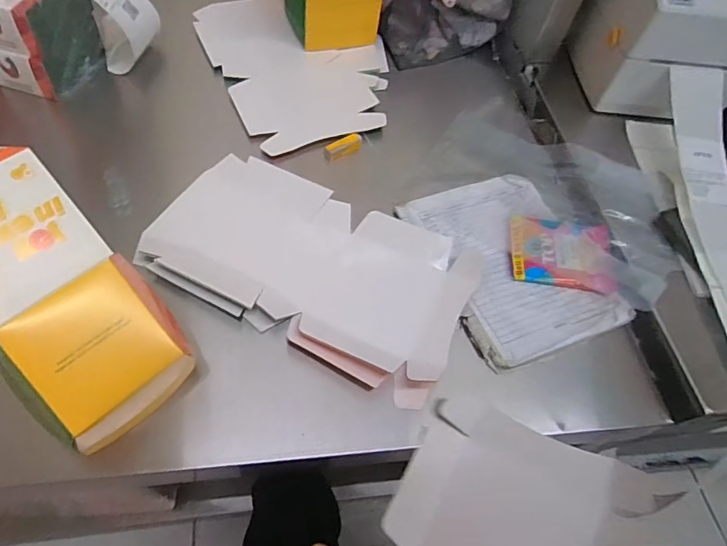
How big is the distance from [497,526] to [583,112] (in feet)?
1.784

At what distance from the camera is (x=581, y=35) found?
0.676 m

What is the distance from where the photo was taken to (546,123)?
2.135 feet

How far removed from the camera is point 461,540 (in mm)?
399

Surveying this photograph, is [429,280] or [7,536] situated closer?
[429,280]

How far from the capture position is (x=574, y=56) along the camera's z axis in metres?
0.693

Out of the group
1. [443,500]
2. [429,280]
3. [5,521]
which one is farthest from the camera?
[5,521]

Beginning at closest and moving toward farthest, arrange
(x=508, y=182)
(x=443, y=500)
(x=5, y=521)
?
(x=443, y=500) → (x=508, y=182) → (x=5, y=521)

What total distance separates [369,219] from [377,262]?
0.048 m

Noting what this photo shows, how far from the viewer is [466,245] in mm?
532

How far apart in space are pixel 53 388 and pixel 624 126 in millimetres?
683

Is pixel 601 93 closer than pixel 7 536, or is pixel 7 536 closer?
pixel 601 93

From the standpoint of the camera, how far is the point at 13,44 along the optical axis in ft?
1.756

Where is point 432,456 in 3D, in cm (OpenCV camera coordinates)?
(5.7, 15.5, 41.8)

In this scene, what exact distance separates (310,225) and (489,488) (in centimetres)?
30.3

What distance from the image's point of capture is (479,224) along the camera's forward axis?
551mm

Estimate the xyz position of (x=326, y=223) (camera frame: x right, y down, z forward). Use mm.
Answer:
(-41, -53, 530)

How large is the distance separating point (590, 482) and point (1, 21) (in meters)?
0.730

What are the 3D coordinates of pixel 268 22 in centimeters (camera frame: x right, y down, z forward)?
(-14.1, -37.0, 71.5)

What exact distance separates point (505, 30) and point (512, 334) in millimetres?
517

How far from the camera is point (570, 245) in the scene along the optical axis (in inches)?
21.33

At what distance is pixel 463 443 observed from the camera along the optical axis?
421 mm
